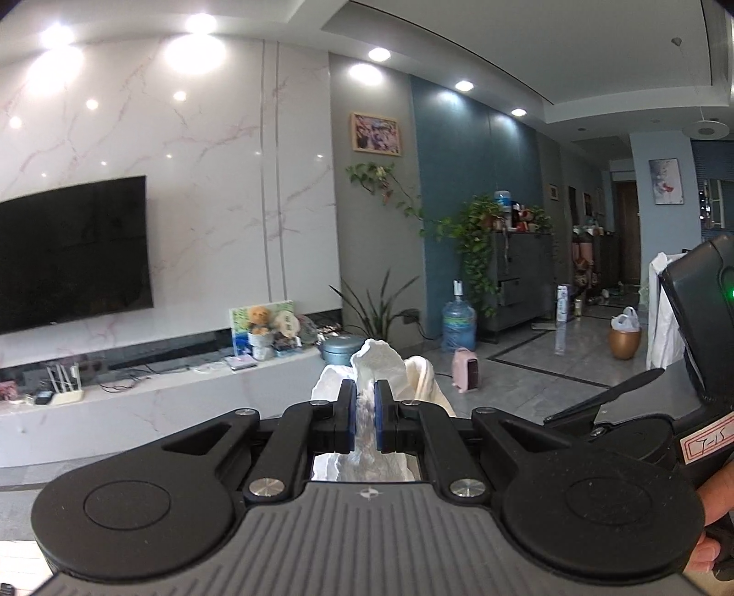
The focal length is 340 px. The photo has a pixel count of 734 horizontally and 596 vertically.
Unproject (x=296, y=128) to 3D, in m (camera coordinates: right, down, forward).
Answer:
(-0.459, -1.118, 1.927)

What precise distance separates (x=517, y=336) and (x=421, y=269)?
1110mm

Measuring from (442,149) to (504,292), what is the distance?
4.309 feet

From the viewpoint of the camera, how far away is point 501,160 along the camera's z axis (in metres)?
3.076

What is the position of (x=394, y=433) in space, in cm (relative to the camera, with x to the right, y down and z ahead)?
(0.8, 3.9, 9.9)

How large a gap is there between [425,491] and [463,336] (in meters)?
2.621

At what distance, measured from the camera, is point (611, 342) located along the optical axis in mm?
2042

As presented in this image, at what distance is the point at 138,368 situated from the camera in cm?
154.3

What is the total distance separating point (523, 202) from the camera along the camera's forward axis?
130.08 inches

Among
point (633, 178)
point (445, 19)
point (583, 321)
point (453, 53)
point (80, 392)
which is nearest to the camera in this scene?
point (80, 392)

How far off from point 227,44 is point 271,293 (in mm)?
1663

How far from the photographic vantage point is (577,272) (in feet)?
13.543

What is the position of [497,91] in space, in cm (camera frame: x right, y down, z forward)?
(124.8, -207.6, 267.9)

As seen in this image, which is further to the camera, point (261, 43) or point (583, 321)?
point (583, 321)

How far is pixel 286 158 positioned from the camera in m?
1.920

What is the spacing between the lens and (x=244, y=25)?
1.501 metres

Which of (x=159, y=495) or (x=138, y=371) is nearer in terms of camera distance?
(x=159, y=495)

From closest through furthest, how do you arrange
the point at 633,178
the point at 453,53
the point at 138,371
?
1. the point at 138,371
2. the point at 453,53
3. the point at 633,178

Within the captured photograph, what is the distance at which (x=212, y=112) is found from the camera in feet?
5.289

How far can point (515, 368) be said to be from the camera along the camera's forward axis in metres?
2.158

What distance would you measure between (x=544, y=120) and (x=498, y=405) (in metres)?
3.383

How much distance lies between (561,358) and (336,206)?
1913mm

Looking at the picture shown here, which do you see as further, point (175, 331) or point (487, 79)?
point (487, 79)
